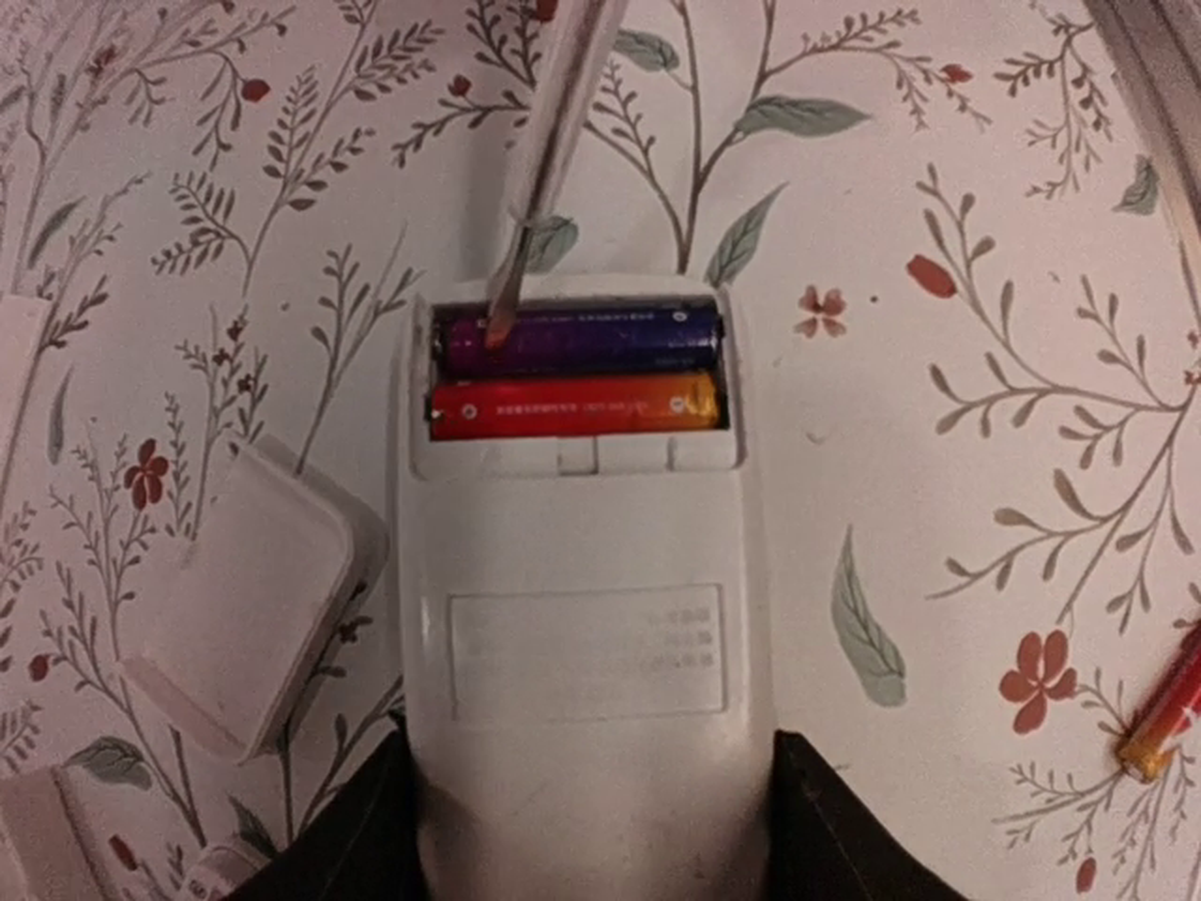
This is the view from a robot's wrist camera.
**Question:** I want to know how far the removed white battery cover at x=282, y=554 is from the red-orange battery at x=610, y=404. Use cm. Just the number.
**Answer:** 6.6

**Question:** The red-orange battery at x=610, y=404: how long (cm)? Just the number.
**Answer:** 4.3

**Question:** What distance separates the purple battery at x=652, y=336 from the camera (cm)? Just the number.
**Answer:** 9.6

